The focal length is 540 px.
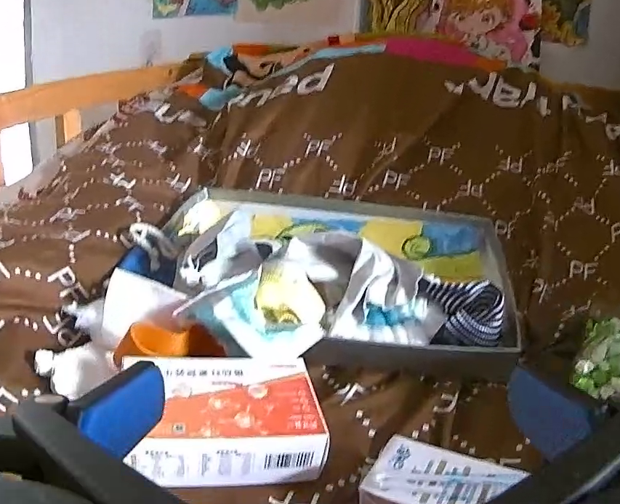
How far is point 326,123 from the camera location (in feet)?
2.42

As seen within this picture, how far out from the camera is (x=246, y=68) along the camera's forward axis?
1.09 meters

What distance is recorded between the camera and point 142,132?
2.645 ft

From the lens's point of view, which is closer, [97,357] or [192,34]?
[97,357]

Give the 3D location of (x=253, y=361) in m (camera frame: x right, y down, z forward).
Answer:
(-0.039, 0.075, 0.361)

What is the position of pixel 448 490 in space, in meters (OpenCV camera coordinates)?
(0.078, 0.138, 0.282)

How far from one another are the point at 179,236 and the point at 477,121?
444 millimetres

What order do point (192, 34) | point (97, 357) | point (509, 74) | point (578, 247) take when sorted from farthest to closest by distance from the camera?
point (192, 34)
point (509, 74)
point (578, 247)
point (97, 357)

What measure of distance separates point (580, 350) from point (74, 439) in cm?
41.1

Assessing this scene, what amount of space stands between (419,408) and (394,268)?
13.0 centimetres

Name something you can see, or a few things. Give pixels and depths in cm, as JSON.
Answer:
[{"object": "orange-and-white carton", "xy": [232, 422], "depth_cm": 30.6}, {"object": "brown quilt", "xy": [585, 197], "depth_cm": 59.7}, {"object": "grey tray", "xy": [424, 353], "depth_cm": 40.1}, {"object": "smaller blue-printed box", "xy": [440, 481], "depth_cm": 29.0}]

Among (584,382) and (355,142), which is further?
(355,142)

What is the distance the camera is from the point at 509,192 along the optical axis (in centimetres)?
64.3

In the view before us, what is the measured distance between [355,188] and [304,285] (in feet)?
0.90

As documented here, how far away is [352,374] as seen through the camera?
0.41 m

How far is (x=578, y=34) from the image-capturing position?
1.02 meters

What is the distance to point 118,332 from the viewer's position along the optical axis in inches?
15.41

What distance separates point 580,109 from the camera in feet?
2.39
